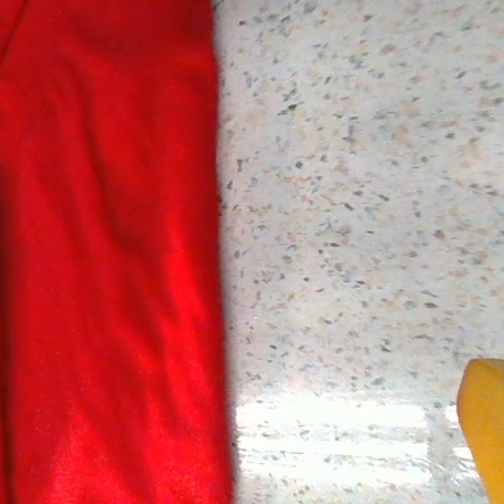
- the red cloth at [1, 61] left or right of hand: left
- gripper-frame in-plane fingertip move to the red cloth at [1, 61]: left: 0.08m / up: 0.03m
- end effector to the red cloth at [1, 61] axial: 0.14m
